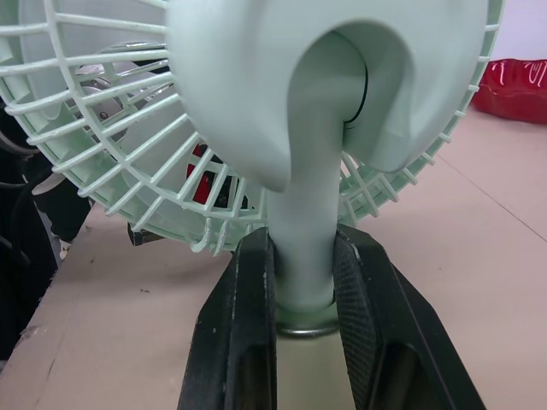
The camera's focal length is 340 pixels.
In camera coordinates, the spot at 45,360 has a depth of 16.6 centimetres.
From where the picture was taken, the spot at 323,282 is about 8.9 centimetres away.
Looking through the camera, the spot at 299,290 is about 8.9 centimetres away.
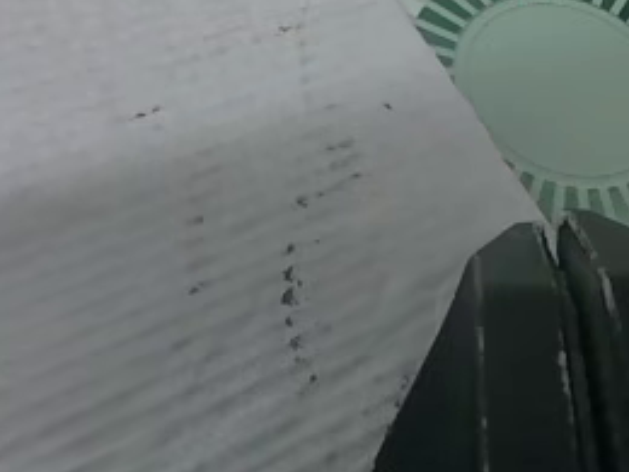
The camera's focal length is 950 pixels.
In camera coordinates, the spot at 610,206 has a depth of 10.6 centimetres.
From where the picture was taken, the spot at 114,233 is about 9.9 centimetres away.
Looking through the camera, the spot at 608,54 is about 11.8 centimetres away.
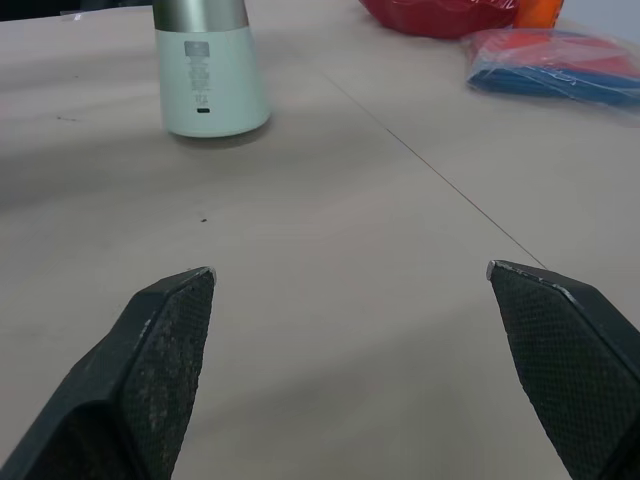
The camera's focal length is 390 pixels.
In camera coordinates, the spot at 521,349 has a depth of 8.6 centimetres.
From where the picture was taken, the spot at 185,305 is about 8.0 centimetres away.
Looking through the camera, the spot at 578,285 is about 7.3 centimetres away.
